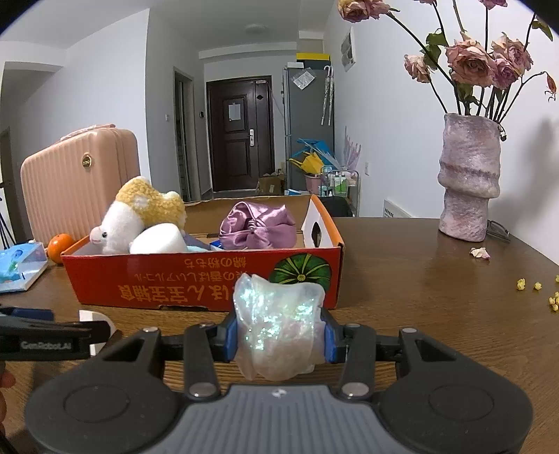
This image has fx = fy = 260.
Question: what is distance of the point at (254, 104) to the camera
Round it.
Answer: 4.1 m

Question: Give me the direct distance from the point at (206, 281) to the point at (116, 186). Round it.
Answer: 0.3 m

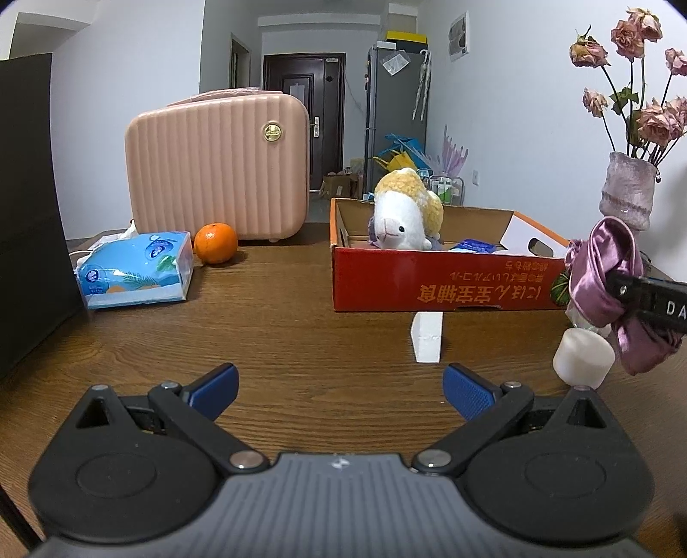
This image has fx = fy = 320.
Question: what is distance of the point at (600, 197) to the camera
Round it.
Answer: 0.8 m

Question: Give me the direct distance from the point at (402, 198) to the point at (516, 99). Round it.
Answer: 1.4 m

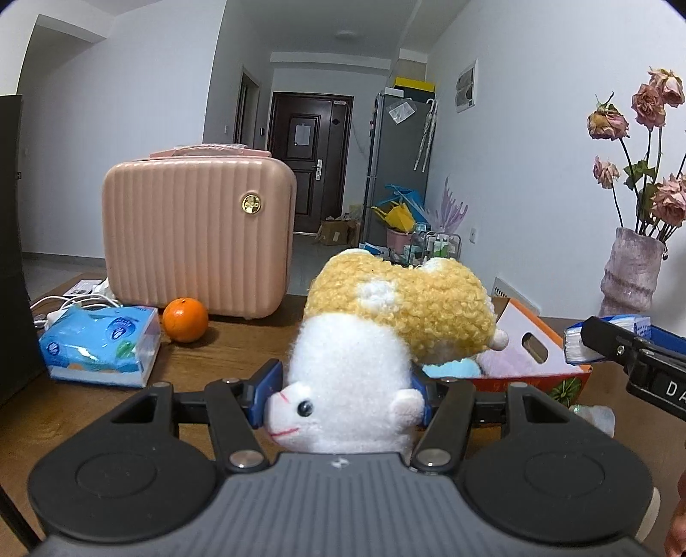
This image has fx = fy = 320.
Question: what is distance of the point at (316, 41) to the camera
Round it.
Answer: 3.2 m

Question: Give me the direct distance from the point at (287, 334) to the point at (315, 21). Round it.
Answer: 3.7 m

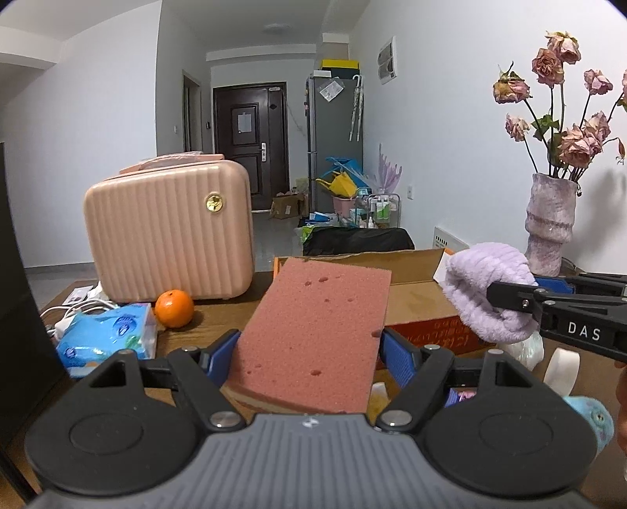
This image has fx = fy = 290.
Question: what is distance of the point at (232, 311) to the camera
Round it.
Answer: 0.5 m

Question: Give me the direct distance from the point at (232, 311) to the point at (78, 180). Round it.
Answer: 2.9 m

